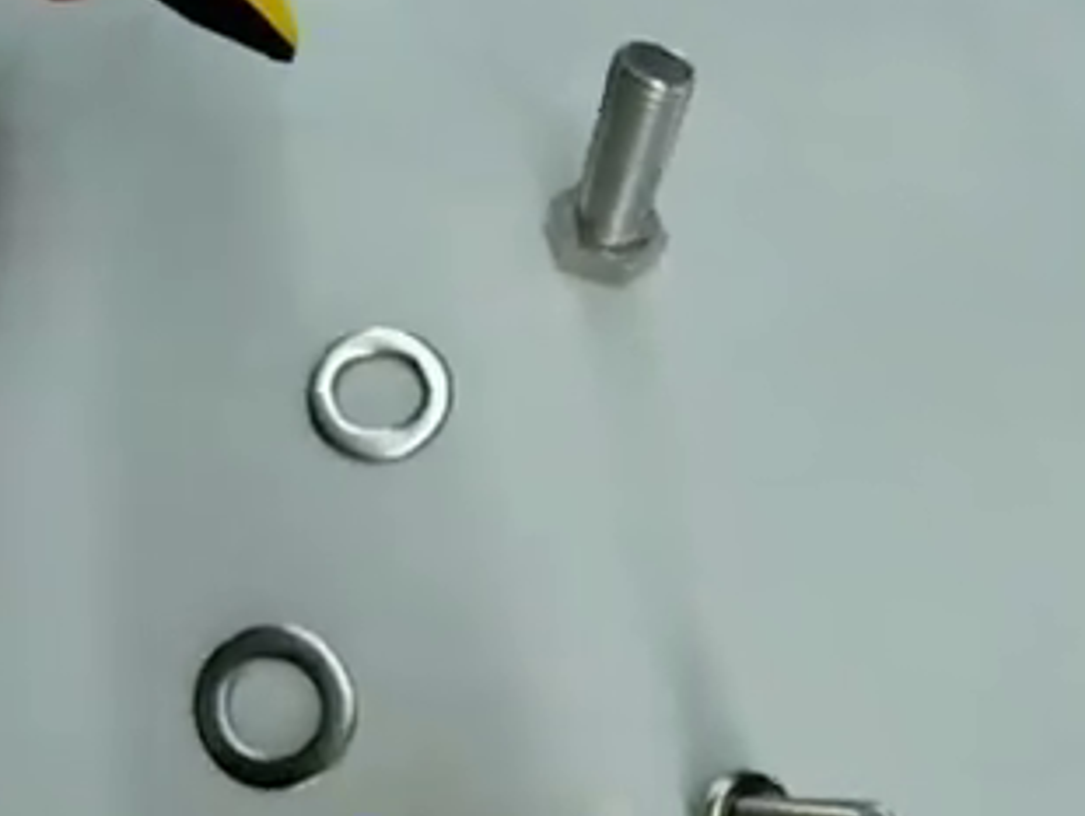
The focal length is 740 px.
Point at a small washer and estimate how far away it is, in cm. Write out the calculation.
Position in the image: (362, 443)
Edge pixels: (309, 393), (449, 393)
Apparent size = 449 − 309 = 140 px
Physical size ≈ 3.4 cm
Depth = focal length × physical size ÷ apparent size = 740 × 3.4 ÷ 140 = 18.0 cm
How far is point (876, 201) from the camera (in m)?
0.215
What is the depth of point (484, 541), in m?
0.168
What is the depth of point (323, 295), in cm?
18.8
